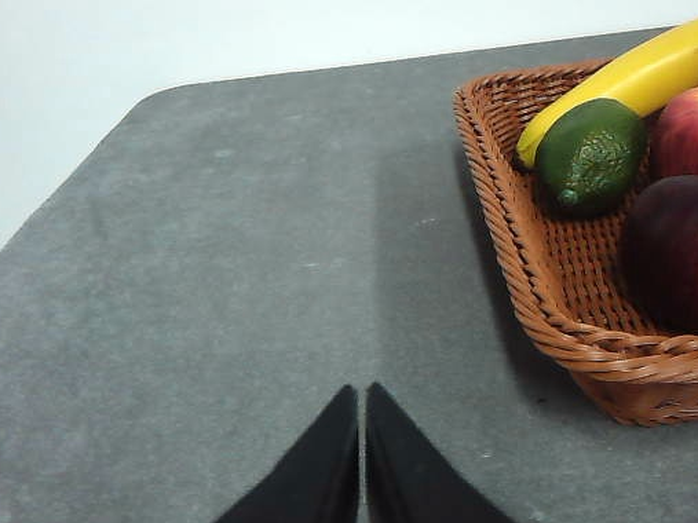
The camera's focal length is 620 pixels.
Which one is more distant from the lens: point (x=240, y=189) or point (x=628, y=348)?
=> Comparing point (x=240, y=189) with point (x=628, y=348), the object at greater depth is point (x=240, y=189).
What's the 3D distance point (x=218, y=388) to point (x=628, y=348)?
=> Measured point to point, point (x=218, y=388) and point (x=628, y=348) are 0.184 metres apart.
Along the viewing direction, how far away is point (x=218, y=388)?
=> Seen from the camera, point (x=218, y=388) lies at a depth of 0.300 metres.
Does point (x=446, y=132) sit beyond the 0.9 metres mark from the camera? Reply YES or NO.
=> NO
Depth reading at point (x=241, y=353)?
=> Point (x=241, y=353) appears at a camera distance of 0.320 metres.
